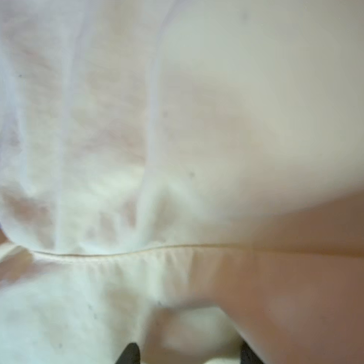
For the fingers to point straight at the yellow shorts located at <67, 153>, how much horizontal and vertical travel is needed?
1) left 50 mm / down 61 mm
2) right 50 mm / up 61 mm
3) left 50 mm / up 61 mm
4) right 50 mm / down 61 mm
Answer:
3
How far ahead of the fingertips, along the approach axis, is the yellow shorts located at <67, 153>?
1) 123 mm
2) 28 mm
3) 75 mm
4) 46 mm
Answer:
4
